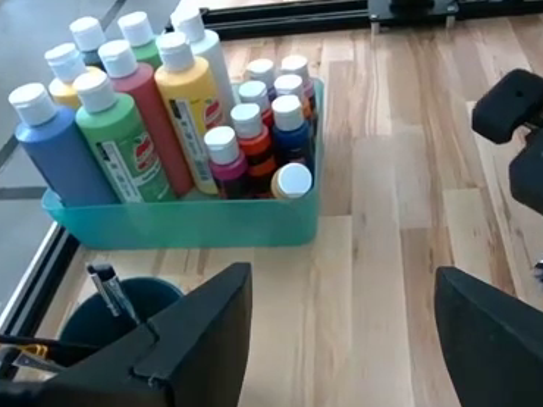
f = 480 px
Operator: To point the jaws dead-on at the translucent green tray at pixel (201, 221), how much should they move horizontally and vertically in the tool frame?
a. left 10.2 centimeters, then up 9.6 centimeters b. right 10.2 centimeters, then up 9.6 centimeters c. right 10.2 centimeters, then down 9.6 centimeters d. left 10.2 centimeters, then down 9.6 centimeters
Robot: d
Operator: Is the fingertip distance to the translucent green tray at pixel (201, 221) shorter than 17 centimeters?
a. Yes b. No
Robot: b
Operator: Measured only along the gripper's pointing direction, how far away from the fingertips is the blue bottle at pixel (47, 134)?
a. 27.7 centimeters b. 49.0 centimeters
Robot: a
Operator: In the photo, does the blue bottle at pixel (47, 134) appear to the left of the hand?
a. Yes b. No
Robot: a
